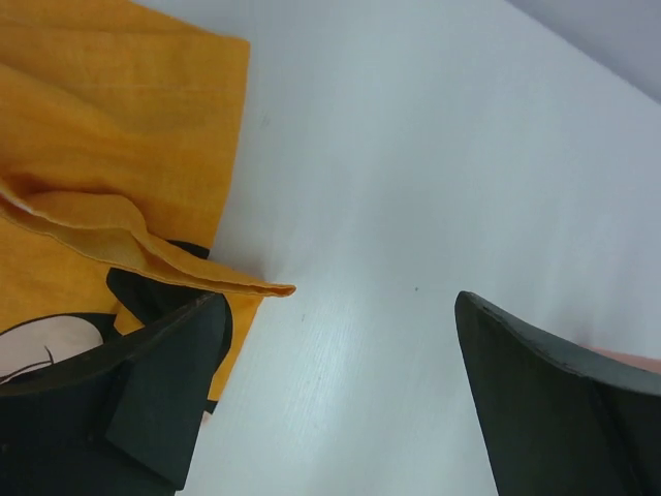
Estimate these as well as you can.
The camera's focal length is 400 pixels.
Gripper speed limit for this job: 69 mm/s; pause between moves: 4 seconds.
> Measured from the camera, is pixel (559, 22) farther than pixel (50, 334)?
Yes.
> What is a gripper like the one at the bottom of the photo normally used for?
It is used to grasp, hold and move objects.
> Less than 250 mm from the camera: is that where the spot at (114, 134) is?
No.
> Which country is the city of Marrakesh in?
Morocco
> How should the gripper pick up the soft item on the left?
Pinch a raised fold gently
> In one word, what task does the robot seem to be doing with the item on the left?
Folding
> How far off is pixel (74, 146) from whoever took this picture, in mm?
315 mm.
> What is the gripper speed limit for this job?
The gripper speed limit is 69 mm/s.
